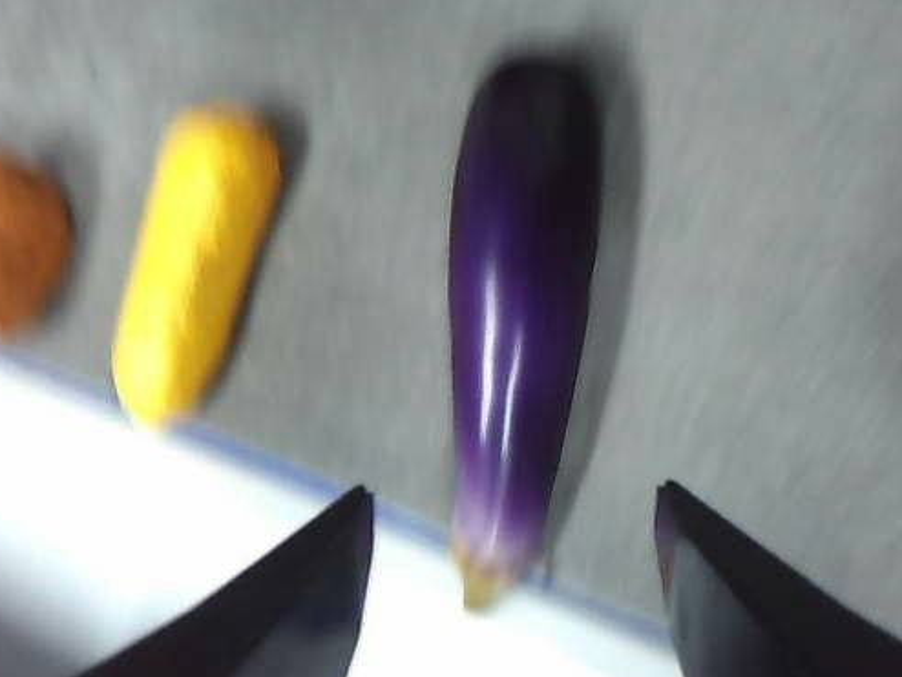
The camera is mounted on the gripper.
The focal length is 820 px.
How wide is the eggplant @ (521, 318) from the gripper's point of view?
44 mm

i need the depth for the eggplant @ (521, 318)
256 mm

How much length does the eggplant @ (521, 318) have?
183 mm

